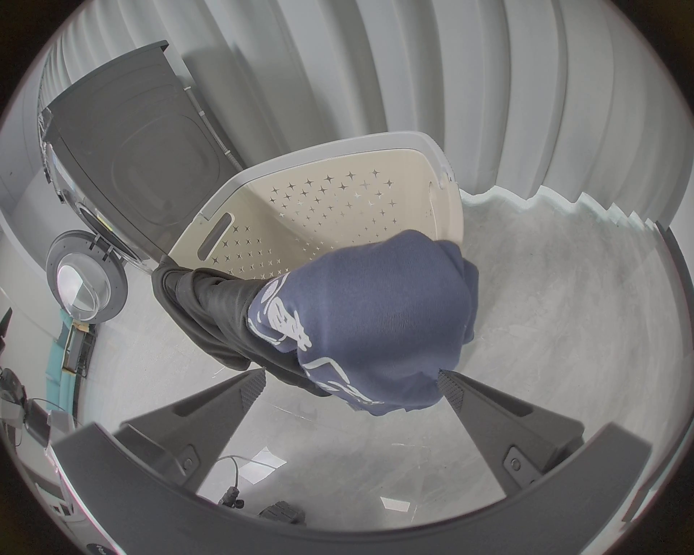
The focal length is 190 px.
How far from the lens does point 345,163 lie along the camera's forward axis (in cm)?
27.3

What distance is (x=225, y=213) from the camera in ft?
1.053

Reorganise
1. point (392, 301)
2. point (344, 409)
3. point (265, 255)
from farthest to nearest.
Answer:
point (265, 255) → point (344, 409) → point (392, 301)

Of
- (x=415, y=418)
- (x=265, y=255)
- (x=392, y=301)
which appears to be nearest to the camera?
(x=392, y=301)

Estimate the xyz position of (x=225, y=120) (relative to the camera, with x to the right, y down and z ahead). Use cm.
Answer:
(-42.6, -54.4, 45.7)

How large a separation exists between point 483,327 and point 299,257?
49.7cm

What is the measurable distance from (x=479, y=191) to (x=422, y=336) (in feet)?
2.391

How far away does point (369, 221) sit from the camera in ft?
1.188

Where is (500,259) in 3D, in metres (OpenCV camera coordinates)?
(0.430, -0.049, 0.440)

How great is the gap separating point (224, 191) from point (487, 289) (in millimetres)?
638

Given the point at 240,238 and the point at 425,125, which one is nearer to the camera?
the point at 240,238

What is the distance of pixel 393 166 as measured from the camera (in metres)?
0.254

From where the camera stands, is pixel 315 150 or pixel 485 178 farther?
pixel 485 178

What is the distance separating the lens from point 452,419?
28.8 cm

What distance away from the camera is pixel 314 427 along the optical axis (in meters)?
0.349

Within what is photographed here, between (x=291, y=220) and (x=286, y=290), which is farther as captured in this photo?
(x=291, y=220)

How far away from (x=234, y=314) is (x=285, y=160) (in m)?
0.278

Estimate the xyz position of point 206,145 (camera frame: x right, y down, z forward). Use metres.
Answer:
(-0.418, -0.392, 0.401)

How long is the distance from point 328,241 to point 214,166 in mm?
438

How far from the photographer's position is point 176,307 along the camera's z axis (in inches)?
7.45

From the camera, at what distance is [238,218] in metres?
0.344

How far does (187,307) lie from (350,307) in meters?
0.225

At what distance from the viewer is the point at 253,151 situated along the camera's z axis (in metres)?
0.579
